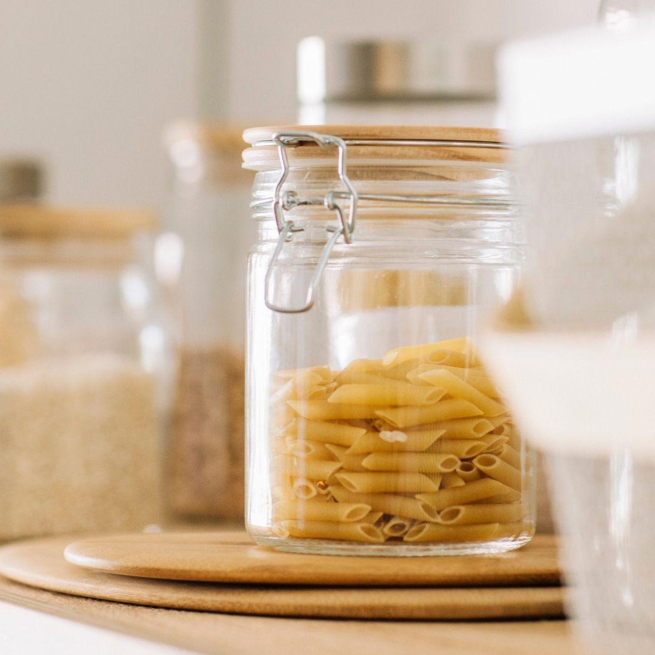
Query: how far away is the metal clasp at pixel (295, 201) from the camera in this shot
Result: 65.4 cm.
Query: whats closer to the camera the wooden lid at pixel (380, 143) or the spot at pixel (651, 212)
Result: The spot at pixel (651, 212).
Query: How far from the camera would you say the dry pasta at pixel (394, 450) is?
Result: 62.4 cm.
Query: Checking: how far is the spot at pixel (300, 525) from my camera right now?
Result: 63.8 cm.
